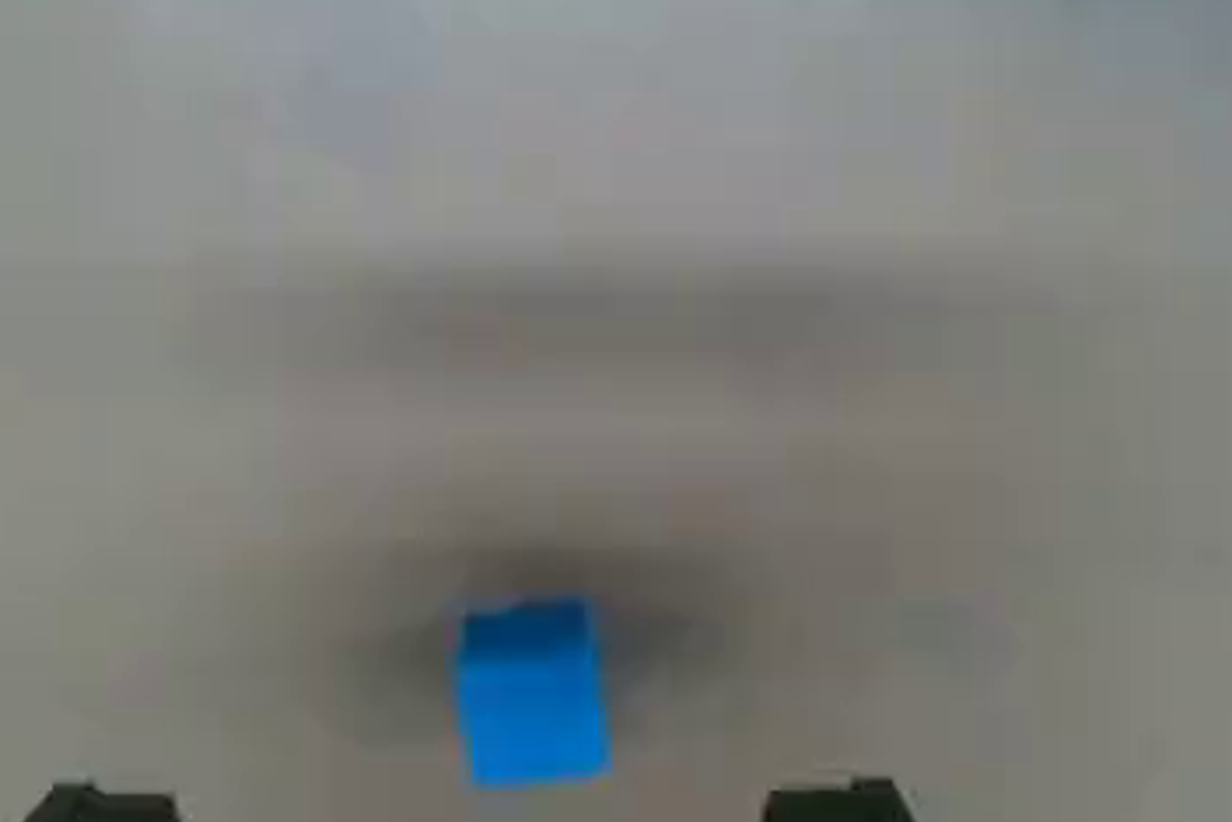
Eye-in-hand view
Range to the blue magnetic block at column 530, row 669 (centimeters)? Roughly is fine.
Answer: It's roughly 34 centimeters from the lens.
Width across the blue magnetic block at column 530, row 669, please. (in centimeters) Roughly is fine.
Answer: I'd say 4 centimeters.
